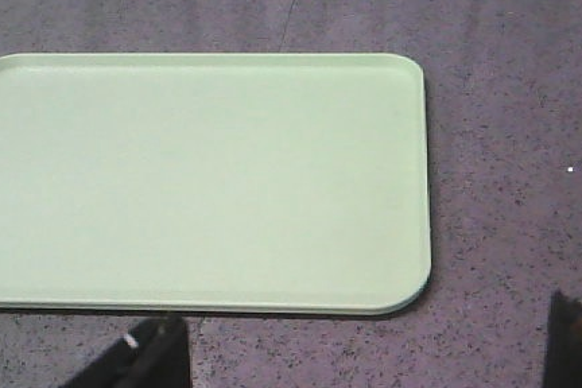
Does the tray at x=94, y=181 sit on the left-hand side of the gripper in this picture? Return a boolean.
True

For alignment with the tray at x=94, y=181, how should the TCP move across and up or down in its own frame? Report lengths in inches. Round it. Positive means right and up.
(-7, -4)

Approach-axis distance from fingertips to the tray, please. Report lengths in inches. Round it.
13

